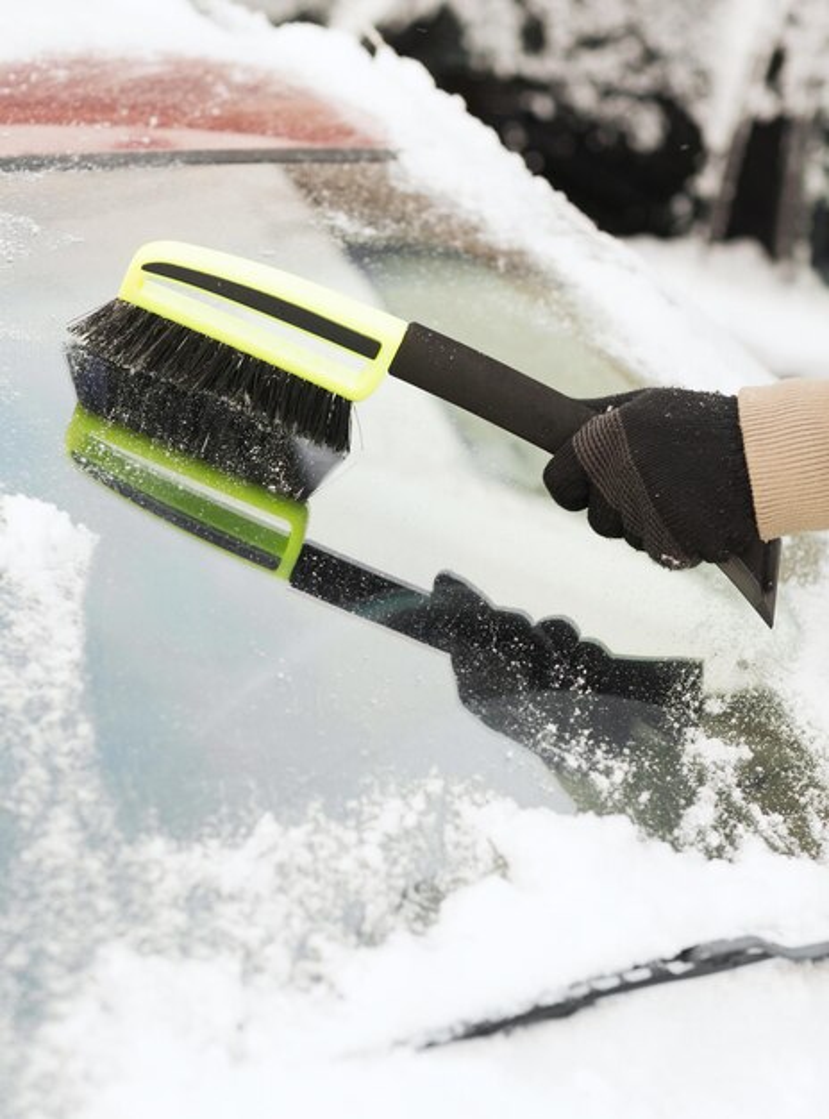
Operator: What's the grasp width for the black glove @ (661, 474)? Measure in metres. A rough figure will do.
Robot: ~0.10 metres.
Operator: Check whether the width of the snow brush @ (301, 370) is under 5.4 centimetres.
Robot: Nope.
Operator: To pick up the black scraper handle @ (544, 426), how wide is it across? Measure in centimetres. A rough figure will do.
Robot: ~3 centimetres.
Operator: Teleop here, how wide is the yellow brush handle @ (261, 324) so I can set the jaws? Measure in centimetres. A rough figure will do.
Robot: ~5 centimetres.
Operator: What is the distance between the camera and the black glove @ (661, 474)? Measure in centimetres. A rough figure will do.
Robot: ~115 centimetres.
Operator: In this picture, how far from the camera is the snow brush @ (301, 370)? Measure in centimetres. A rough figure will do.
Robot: ~118 centimetres.
